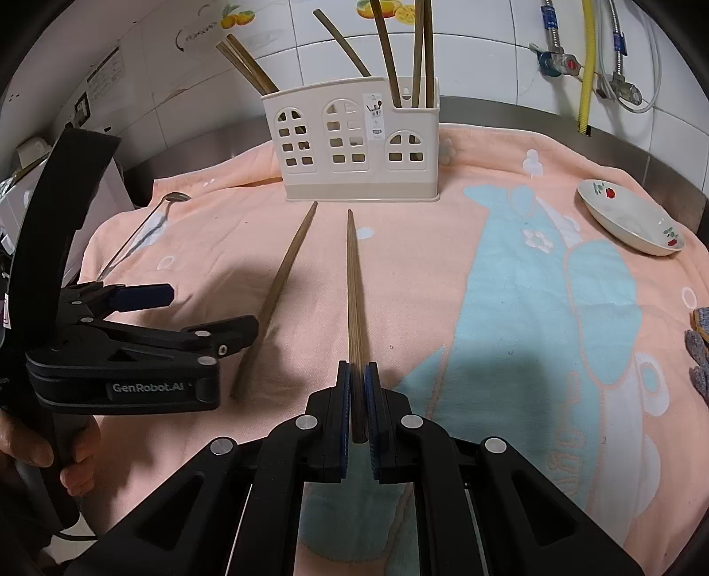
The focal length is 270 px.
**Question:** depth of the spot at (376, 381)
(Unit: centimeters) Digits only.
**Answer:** 10.2

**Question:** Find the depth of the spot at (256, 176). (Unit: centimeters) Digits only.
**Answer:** 37.6

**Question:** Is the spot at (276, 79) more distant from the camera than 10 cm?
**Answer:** yes

